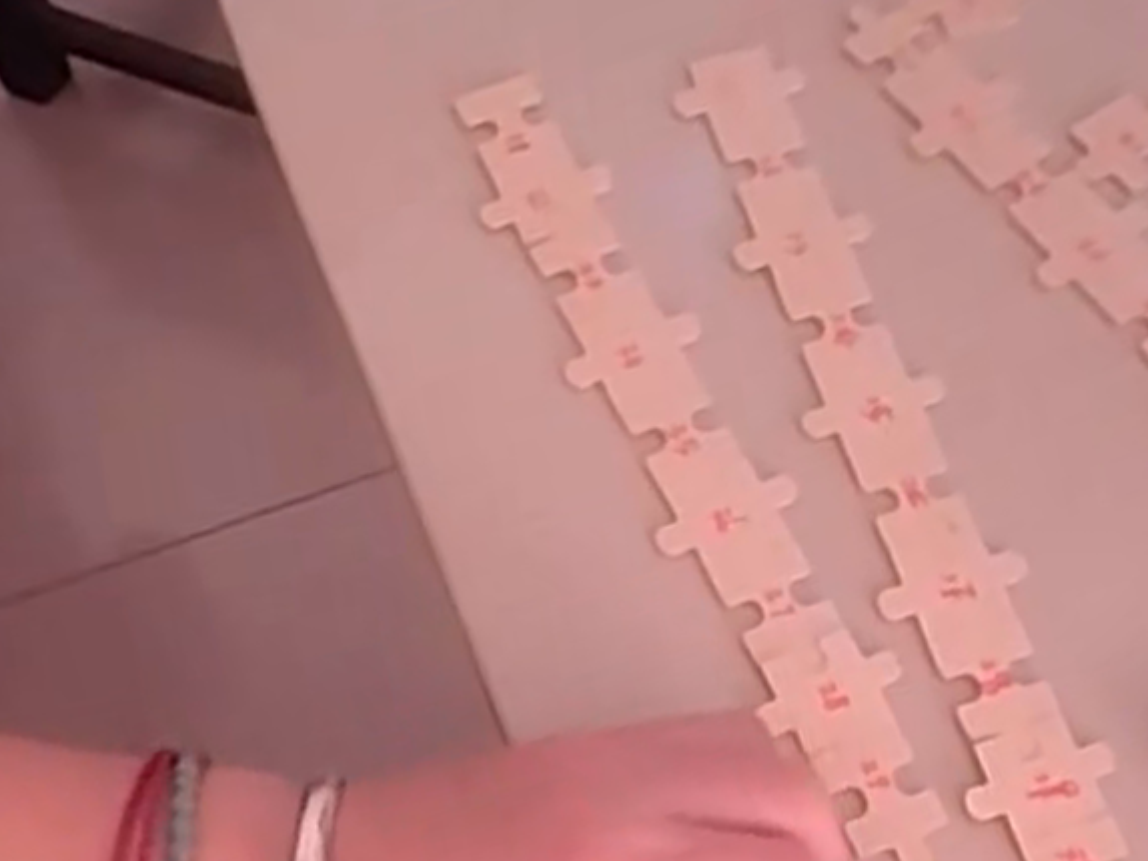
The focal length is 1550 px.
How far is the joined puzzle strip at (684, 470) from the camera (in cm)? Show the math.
Edge pixels: (474, 91), (929, 860)
Real size: about 23.6 cm
Apparent size = sqrt((929 - 474)^2 + (860 - 91)^2) = 894 px
Depth = focal length * real size / apparent size = 1550 * 23.6 / 894 = 40.9 cm
